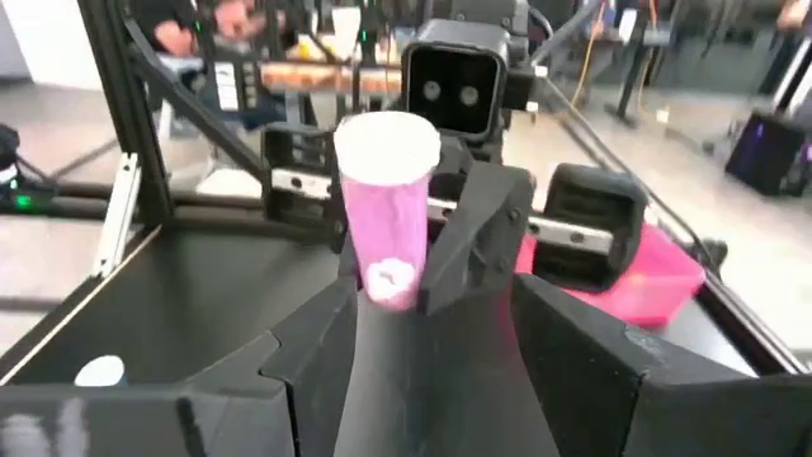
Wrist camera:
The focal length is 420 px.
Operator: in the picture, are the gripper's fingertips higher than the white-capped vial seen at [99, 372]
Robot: yes
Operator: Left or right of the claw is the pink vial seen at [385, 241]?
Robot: left
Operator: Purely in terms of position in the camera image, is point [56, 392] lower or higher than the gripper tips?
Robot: lower
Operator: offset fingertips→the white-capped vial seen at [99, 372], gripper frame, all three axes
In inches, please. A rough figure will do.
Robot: 9 inches to the left / 6 inches down / 6 inches forward
